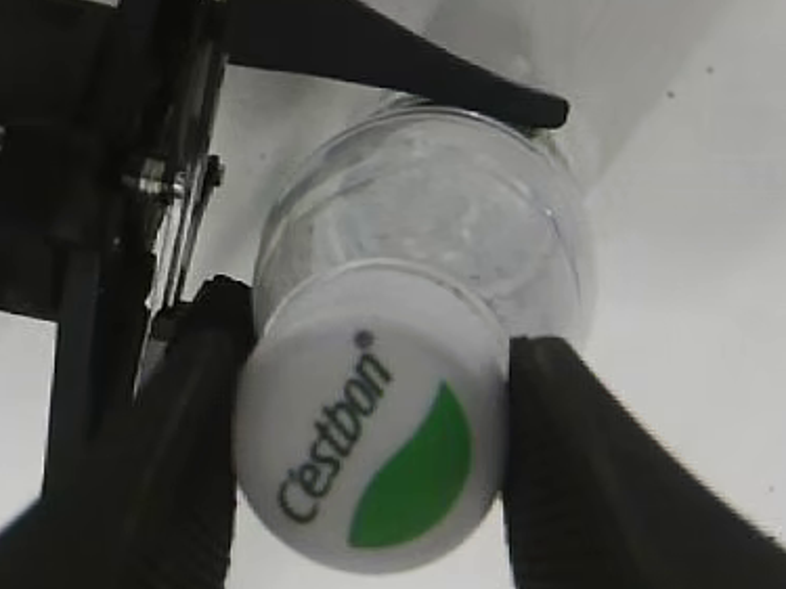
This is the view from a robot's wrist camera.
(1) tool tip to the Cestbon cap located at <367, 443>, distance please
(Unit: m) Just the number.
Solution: 0.011
